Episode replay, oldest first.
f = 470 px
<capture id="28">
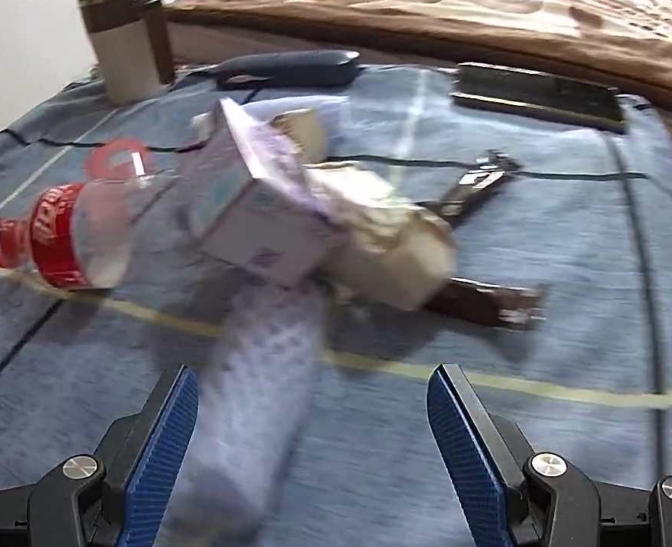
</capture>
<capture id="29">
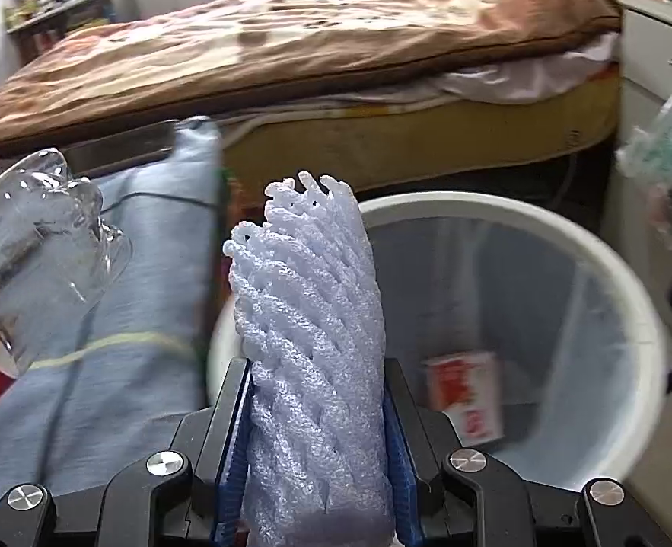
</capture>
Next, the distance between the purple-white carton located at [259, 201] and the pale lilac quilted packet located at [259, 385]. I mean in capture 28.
approximately 6.3 cm
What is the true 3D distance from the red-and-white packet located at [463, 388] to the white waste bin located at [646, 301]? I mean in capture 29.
approximately 16.1 cm
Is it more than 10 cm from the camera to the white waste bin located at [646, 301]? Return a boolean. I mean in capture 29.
true
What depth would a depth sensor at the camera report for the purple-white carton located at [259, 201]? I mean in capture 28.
approximately 16.1 cm
